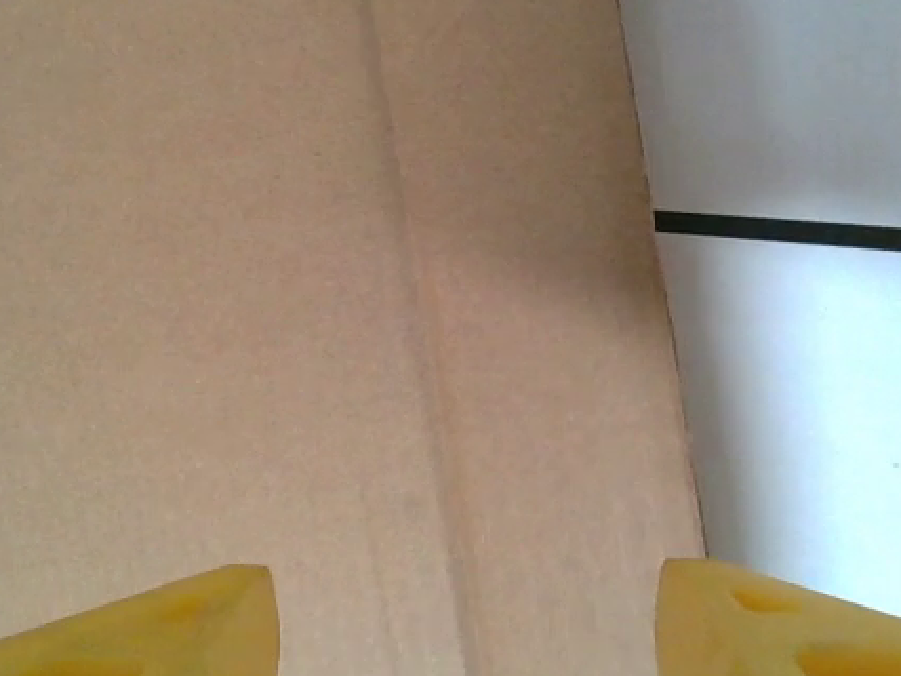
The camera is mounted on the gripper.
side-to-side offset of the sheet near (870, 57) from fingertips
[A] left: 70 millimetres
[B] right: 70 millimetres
[B]

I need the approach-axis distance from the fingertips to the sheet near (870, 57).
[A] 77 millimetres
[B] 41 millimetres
[A]

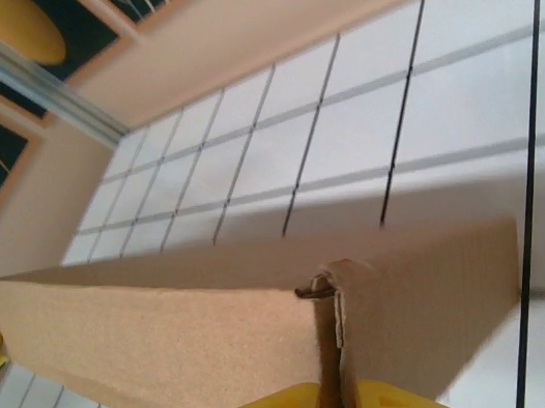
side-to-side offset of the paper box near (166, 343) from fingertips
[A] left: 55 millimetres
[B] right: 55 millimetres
[A]

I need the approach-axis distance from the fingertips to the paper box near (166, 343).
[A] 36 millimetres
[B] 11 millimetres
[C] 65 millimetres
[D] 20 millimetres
[A]

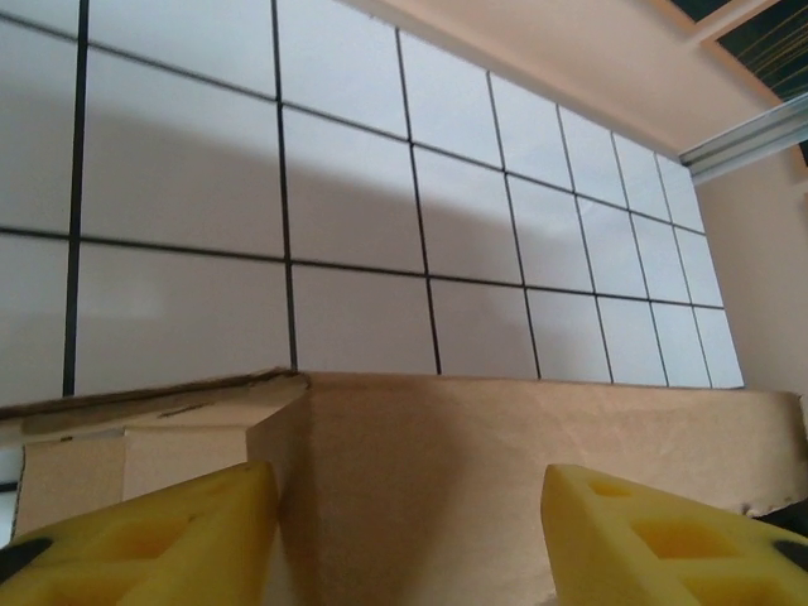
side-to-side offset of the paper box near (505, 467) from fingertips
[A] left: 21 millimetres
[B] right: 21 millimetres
[B]

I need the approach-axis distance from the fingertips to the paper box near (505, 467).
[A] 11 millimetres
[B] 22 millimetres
[A]

